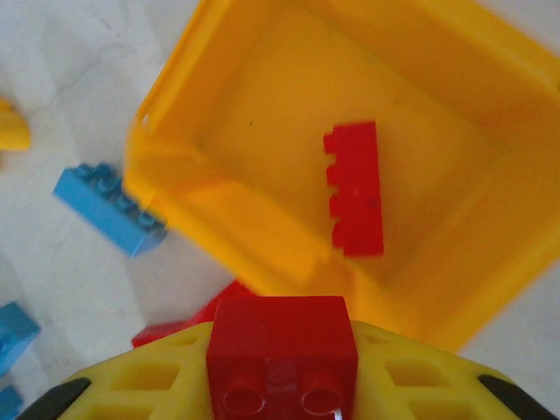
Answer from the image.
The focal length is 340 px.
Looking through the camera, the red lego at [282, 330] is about 73 mm away.
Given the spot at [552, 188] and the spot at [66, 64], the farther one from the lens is the spot at [66, 64].
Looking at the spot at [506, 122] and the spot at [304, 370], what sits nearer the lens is the spot at [304, 370].
